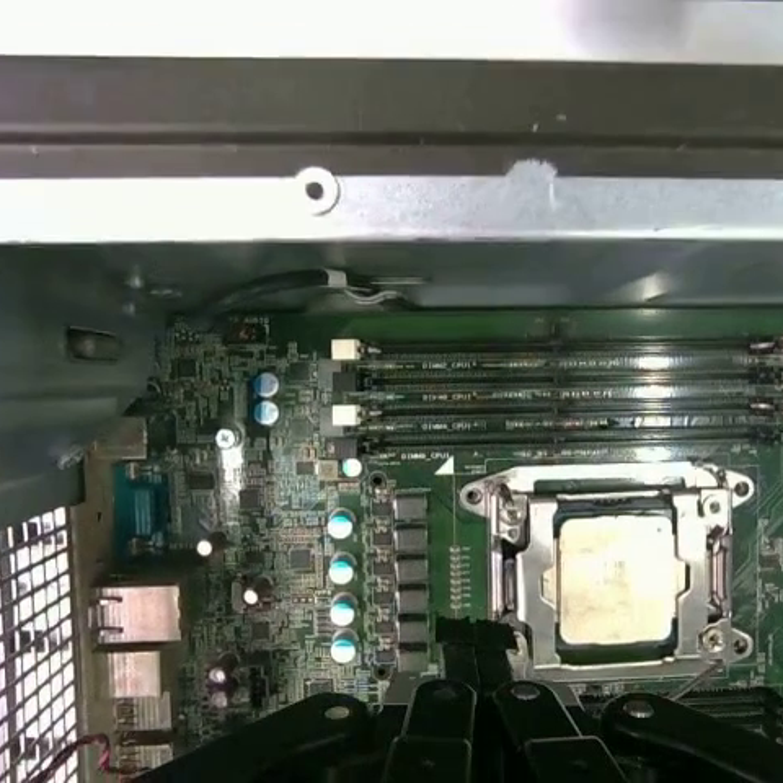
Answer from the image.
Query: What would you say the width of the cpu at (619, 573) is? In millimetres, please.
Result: 45 millimetres
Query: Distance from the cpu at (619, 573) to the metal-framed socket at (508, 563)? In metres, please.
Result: 0.038 metres
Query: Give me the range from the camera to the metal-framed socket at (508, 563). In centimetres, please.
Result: 22.1 centimetres
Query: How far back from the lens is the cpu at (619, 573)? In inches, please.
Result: 8.6 inches
